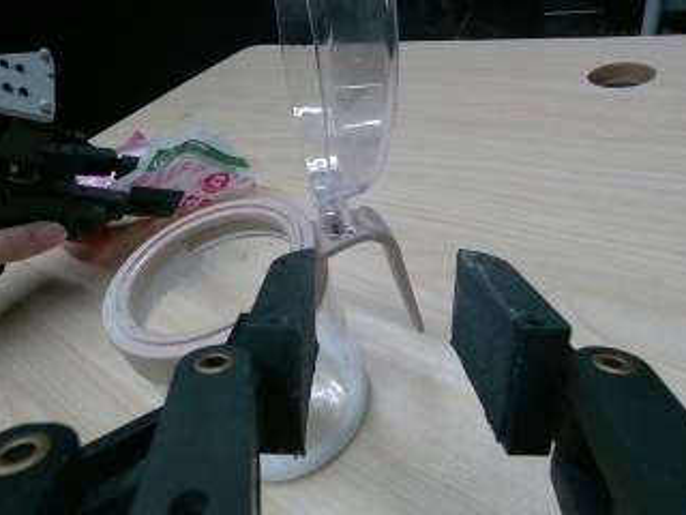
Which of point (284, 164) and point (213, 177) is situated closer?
point (213, 177)

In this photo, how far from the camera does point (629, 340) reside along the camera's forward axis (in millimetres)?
204

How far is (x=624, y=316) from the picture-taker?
0.700 feet

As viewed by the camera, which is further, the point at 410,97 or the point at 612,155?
the point at 410,97

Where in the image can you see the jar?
[215, 312]

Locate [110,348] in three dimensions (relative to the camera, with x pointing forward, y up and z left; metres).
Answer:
(0.286, -0.056, 0.143)

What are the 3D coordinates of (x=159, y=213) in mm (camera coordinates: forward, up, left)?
(337, 32, 132)

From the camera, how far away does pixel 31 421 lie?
0.258 metres

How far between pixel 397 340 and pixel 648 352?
110 mm

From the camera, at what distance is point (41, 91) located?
251 millimetres

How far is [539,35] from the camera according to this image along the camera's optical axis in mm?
1530

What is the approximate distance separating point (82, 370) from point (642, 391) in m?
0.296

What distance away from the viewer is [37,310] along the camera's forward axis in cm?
33.7

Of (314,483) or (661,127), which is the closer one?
(314,483)

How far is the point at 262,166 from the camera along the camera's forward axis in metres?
0.414

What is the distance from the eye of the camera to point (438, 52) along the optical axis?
51.6cm

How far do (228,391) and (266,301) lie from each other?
0.021 meters

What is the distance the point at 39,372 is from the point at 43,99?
0.530 ft
